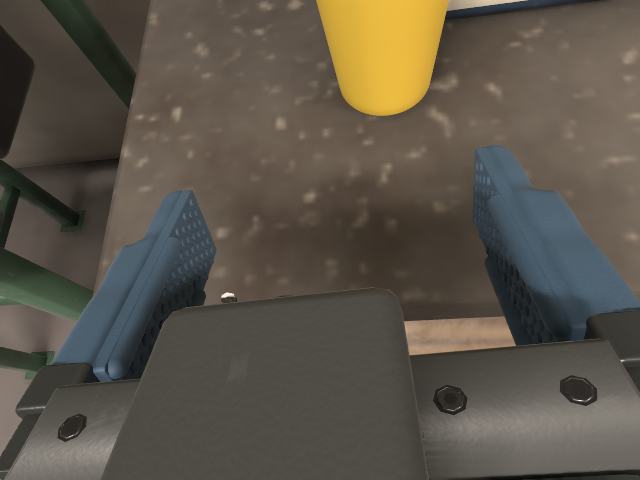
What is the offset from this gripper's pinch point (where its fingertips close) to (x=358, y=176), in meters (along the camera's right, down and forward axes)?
(0.018, -0.025, 0.106)

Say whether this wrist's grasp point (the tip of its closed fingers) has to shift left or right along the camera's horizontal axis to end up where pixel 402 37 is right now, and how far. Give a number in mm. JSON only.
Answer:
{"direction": "right", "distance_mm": 35}

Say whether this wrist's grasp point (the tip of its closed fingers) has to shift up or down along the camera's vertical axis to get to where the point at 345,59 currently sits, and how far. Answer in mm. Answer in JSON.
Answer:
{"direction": "up", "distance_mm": 84}

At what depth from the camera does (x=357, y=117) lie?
28.1cm

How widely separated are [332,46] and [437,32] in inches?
2.17

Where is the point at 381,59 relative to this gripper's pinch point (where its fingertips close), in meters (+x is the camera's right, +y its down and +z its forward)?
(0.027, -0.080, 0.072)

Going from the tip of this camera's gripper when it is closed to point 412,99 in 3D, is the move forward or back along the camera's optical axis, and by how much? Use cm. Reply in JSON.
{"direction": "forward", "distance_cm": 11.1}

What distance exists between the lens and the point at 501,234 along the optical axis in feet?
0.372

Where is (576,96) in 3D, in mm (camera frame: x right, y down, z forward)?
(151, -85, 264)

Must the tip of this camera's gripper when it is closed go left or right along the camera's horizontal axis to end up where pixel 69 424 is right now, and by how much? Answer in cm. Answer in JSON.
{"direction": "left", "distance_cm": 4.6}

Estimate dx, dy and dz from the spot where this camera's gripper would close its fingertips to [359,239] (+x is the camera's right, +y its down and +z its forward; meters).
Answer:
(0.017, 0.013, 0.090)

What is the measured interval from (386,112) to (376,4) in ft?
0.268

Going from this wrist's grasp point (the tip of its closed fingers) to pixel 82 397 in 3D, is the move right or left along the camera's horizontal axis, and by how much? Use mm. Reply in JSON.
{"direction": "left", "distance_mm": 47}

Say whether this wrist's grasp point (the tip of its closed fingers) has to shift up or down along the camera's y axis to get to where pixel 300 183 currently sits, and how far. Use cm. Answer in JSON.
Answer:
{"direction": "up", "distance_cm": 2.1}

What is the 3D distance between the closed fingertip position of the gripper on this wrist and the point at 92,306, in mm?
82

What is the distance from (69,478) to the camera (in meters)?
0.067

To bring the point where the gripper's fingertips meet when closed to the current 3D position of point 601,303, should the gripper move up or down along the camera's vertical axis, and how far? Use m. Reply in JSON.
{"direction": "down", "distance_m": 0.025}

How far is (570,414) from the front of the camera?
0.061m

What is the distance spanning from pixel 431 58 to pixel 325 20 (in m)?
0.063

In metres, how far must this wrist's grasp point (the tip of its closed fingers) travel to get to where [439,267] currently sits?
0.100
